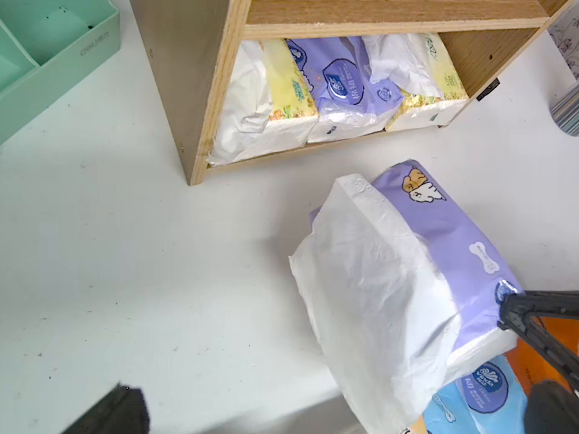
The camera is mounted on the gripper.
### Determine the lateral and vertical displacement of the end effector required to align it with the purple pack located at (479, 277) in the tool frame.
right: 9.1 cm, down: 8.5 cm

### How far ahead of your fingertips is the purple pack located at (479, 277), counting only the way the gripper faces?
14.2 cm

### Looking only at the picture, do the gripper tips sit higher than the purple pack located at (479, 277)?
no

